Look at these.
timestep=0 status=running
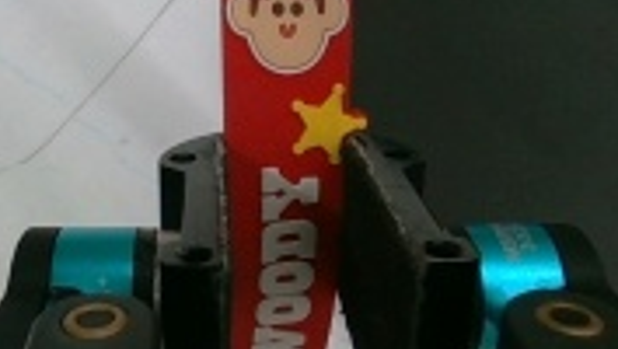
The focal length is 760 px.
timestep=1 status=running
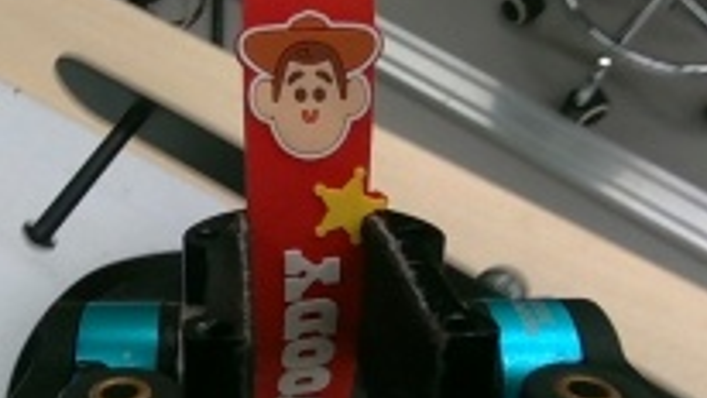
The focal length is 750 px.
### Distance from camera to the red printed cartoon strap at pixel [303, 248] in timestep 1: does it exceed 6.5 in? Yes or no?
no

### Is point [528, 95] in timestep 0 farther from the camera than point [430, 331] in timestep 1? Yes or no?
yes

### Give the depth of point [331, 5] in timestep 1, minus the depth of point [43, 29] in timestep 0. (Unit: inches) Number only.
-5.1

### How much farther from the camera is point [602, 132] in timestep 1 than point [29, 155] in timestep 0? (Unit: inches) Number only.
36.6

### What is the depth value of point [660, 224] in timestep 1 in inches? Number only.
43.6

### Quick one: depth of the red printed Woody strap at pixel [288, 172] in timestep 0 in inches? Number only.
4.6

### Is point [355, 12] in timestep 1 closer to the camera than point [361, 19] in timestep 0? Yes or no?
yes

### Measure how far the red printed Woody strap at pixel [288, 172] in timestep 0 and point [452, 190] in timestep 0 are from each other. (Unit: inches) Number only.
4.5

